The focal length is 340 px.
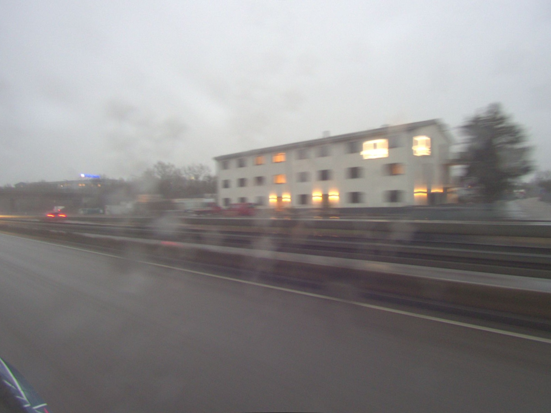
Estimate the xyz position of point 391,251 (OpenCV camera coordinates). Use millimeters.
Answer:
(2079, 784, 6084)

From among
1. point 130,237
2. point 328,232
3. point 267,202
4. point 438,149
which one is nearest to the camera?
point 328,232

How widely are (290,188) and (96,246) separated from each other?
1330 inches

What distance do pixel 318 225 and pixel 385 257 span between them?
5.57 ft

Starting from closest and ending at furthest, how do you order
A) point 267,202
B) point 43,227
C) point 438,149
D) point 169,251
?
point 169,251
point 43,227
point 438,149
point 267,202

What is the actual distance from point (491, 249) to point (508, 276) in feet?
2.83

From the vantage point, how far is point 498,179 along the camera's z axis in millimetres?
32261

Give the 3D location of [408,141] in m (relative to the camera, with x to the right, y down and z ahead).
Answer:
(14.08, -6.67, 35.96)

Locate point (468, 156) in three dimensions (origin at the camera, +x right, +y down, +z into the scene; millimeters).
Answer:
(18272, -4584, 32097)

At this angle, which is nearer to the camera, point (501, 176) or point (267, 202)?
point (501, 176)

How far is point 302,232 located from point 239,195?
152ft

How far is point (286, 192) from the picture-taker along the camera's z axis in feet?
154

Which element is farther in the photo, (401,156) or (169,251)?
(401,156)

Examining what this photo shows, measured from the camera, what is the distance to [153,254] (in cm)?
1130

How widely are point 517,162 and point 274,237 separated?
138ft

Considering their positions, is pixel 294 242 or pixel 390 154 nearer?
pixel 294 242

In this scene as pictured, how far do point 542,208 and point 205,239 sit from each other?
25.0 ft

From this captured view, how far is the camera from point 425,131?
125 feet

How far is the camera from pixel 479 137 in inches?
1242

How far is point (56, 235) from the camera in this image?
21606 millimetres

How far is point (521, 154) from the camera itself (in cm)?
3924

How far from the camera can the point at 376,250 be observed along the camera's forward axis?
6.26m

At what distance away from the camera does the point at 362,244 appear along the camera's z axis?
644 centimetres
